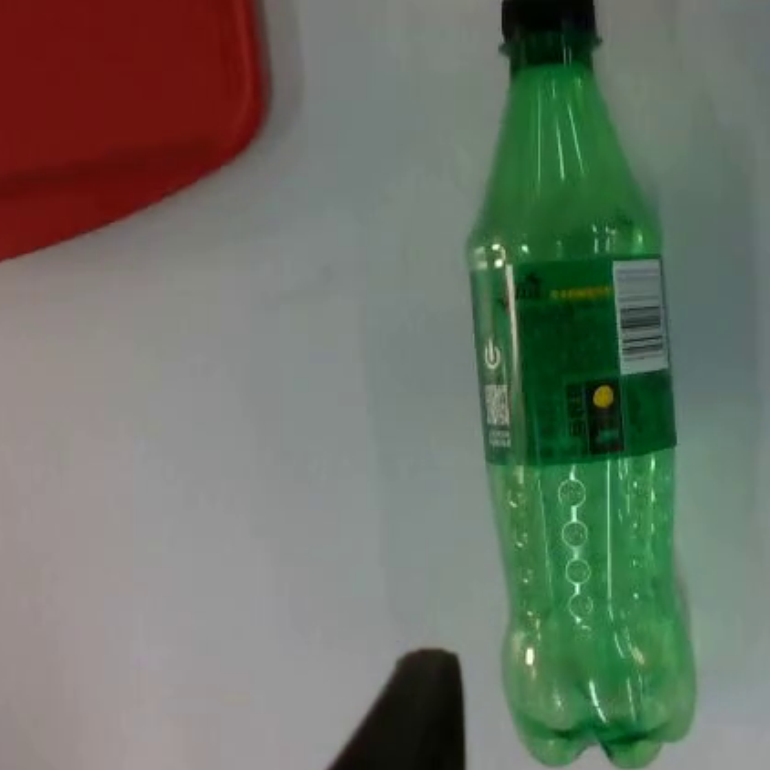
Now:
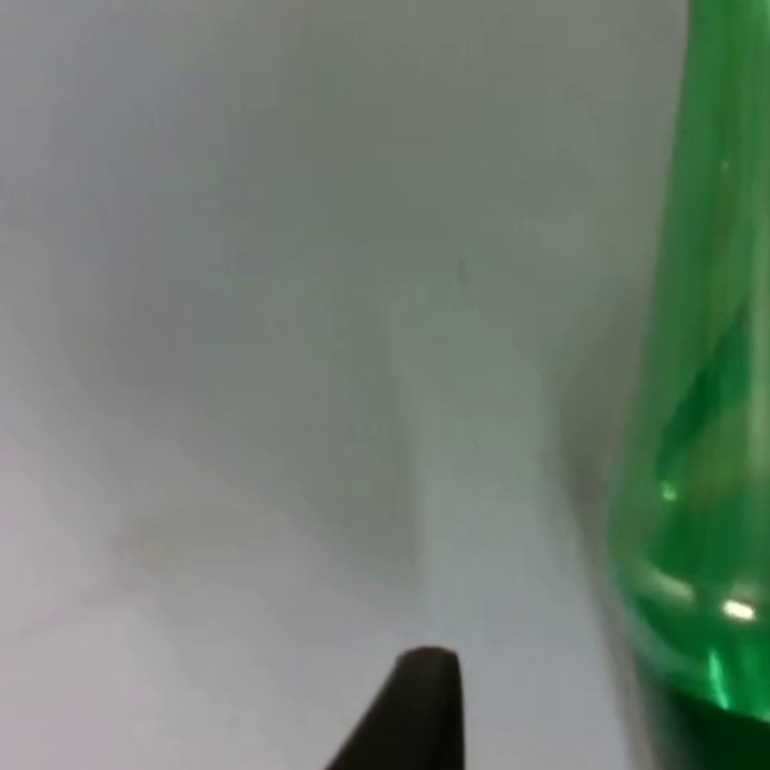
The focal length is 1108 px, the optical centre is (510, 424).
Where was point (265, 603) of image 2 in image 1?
[366, 294]
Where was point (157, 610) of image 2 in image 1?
[327, 291]
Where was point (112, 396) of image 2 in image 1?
[327, 205]
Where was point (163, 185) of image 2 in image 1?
[360, 131]
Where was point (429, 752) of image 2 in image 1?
on the gripper
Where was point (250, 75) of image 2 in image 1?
[396, 96]
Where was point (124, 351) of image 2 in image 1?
[335, 189]
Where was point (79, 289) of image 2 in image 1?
[324, 164]
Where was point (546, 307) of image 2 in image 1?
[485, 190]
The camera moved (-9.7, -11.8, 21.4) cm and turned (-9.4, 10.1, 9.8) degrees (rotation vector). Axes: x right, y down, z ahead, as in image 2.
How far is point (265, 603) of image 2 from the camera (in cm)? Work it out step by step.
Match in image 1: (366, 294)
Lens distortion: small
Without the rotation = (366, 294) rotated by (9.4, -10.1, -9.8) degrees = (115, 142)
Disparity in y = 142 - 603 = -461 px
Pixels from centre = 142 - 424 = -282 px
Depth = (focal length * move down - pixels from centre * move ahead) / disparity = (1108 * (-11.8) - (-282) * 21.4) / (-461) = (-13074.4 - (-6034.8)) / (-461) = -7039.6 / (-461) = 15.3 cm
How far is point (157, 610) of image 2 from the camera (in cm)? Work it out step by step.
Match in image 1: (327, 291)
Lens distortion: small
Without the rotation = (327, 291) rotated by (9.4, -10.1, -9.8) degrees = (70, 144)
Disparity in y = 144 - 610 = -466 px
Pixels from centre = 144 - 424 = -280 px
Depth = (focal length * move down - pixels from centre * move ahead) / disparity = (1108 * (-11.8) - (-280) * 21.4) / (-466) = (-13074.4 - (-5992)) / (-466) = -7082.4 / (-466) = 15.2 cm
